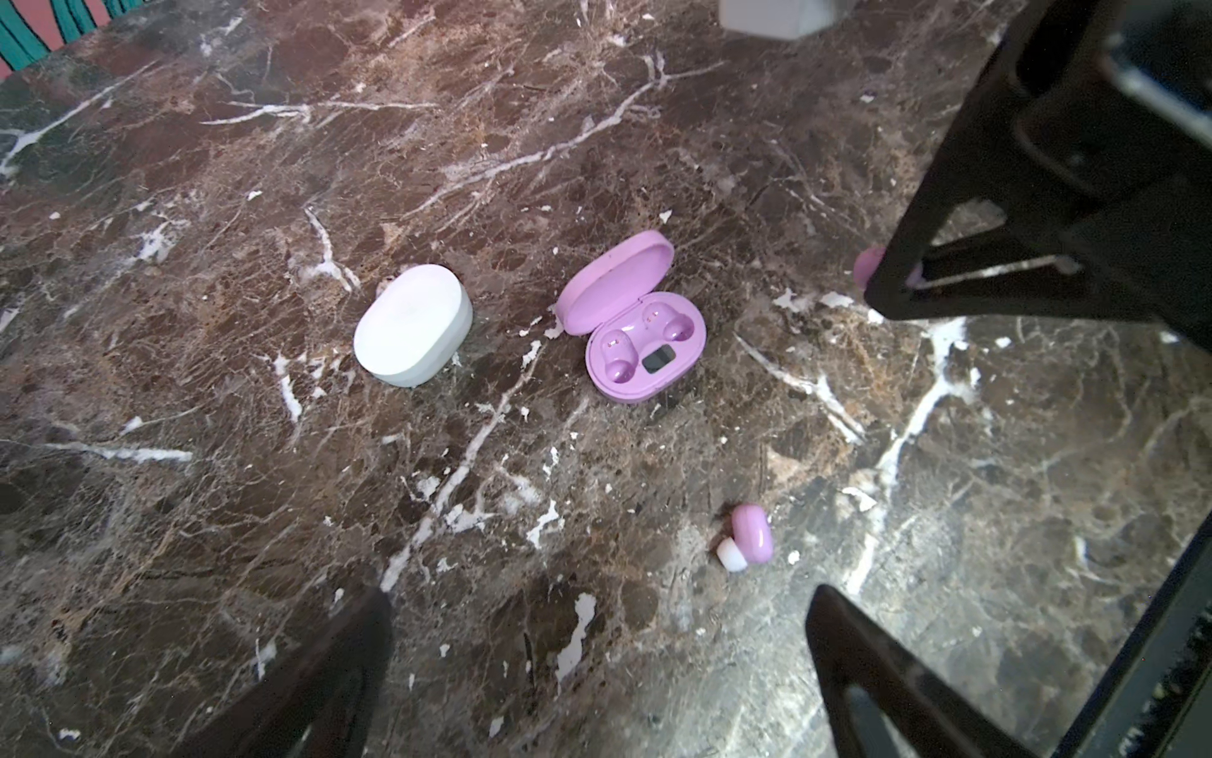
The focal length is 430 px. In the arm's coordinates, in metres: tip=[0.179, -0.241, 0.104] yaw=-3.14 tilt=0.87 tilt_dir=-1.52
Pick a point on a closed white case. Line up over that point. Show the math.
Closed white case: at (414, 324)
Spot straight below the gripper: (603, 587)
Gap right in the image ≈ -0.087 m
Gap up in the image ≈ 0.107 m
Image right, in the arm's axes = (cos(yaw), sin(yaw)) = (cos(-3.14), sin(-3.14)) = (-1.000, -0.002)
Image up, in the arm's axes = (-sin(yaw), cos(yaw)) = (0.002, -1.000)
Move = gap right · image right + gap up · image up = -0.087 · (-1.000, -0.002) + 0.107 · (0.002, -1.000) = (0.087, -0.107) m
New position = tip + move = (0.179, -0.241) + (0.087, -0.107) = (0.266, -0.348) m
Length of the move = √(0.087² + (-0.107)²) = 0.138 m
Lined up to begin with (within 0.02 m)? 0.138 ≥ 0.02, so no
